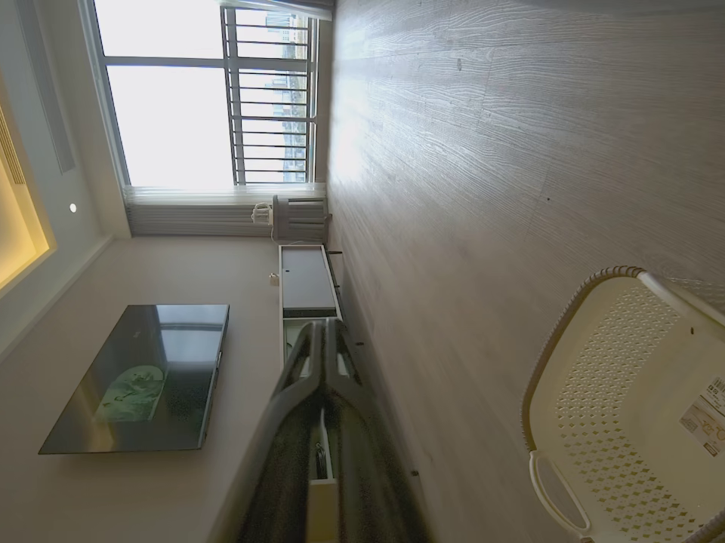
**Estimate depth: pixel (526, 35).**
74 cm

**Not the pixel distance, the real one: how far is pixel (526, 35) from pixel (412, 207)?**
68 cm

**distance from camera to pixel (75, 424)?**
159 cm

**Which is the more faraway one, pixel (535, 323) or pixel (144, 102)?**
pixel (144, 102)

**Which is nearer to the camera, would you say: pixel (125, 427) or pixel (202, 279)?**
pixel (125, 427)

